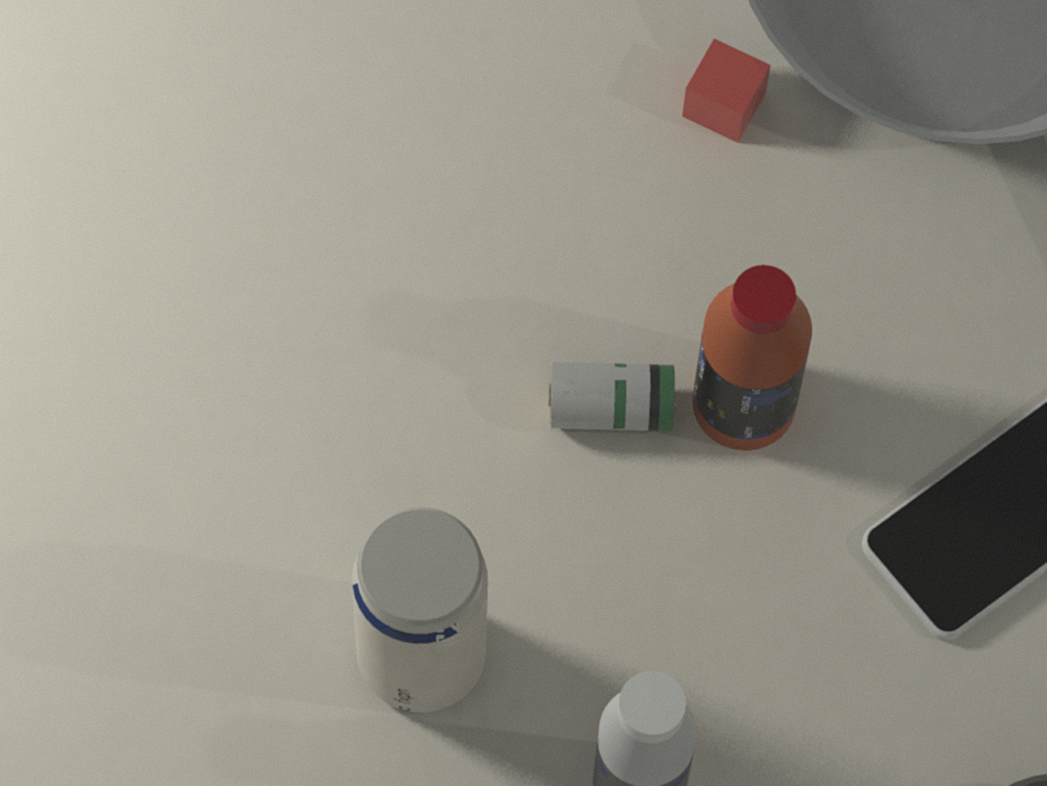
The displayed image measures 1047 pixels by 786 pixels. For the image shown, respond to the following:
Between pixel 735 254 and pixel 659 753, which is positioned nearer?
pixel 659 753

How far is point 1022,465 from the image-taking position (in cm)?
194.3

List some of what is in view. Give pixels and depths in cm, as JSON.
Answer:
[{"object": "bottle", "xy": [752, 360], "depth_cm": 185.9}, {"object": "block", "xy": [726, 90], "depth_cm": 199.3}]

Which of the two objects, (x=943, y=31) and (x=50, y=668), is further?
(x=943, y=31)

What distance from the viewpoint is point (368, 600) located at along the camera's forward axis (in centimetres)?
178.4

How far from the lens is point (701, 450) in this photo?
195.2cm

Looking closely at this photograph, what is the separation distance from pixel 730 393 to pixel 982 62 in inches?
10.35

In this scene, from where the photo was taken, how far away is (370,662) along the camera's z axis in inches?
73.02

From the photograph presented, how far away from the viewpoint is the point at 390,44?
2.04m

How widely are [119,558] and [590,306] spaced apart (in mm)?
270

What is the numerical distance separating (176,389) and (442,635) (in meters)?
0.24

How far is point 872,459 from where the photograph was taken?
76.84 inches

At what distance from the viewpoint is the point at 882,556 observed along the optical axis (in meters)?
1.92

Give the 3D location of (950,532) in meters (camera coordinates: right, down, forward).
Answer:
(0.210, 0.069, 1.929)

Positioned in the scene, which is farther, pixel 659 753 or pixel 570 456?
pixel 570 456

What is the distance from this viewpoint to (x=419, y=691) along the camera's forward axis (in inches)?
73.24

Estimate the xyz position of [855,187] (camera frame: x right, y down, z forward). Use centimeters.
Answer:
(17.0, -10.5, 200.9)

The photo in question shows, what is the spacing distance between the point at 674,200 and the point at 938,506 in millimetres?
212
